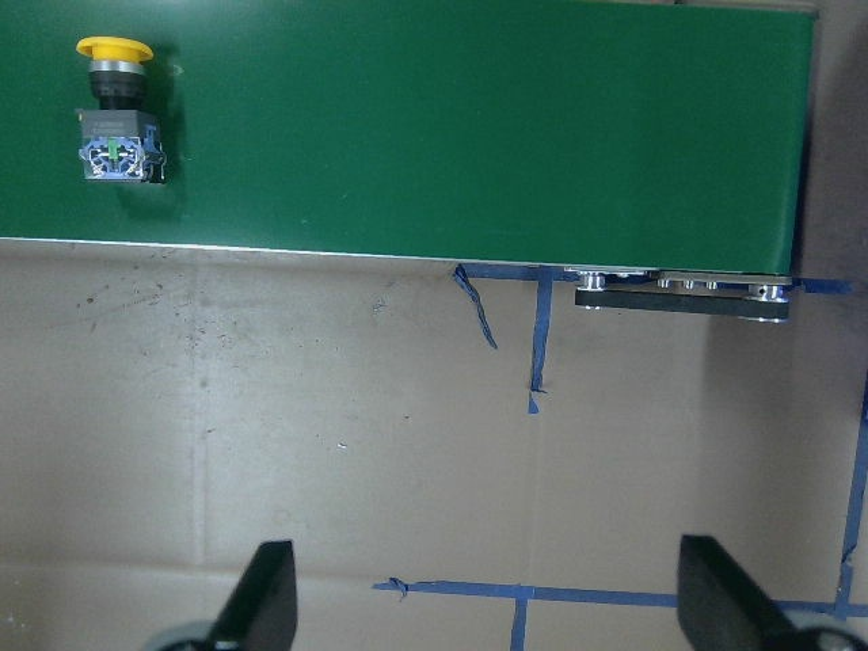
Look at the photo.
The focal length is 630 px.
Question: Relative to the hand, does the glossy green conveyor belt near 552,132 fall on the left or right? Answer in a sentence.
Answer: Aligning the TCP with the glossy green conveyor belt near 552,132 requires a shift to the right.

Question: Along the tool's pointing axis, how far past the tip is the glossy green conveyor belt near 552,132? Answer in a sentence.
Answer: Along the tool axis, the glossy green conveyor belt near 552,132 sits beyond the tool tip by 23 centimetres.

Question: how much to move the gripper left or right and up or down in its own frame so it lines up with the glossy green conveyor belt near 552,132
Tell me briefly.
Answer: The gripper should go 6 centimetres right and 15 centimetres up.

